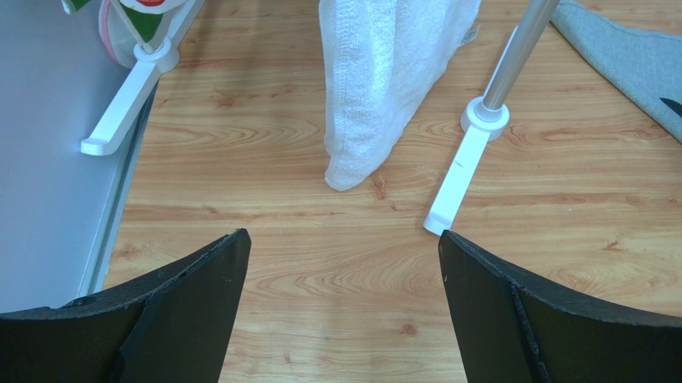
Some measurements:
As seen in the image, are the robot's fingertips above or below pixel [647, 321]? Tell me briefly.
In the image, the robot's fingertips are above pixel [647, 321].
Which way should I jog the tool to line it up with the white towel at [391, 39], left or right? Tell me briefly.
Confirmed: right.
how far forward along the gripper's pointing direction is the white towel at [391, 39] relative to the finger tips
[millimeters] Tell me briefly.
Still 179 mm.
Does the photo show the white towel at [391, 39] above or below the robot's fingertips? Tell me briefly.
In the photo, the white towel at [391, 39] is above the robot's fingertips.
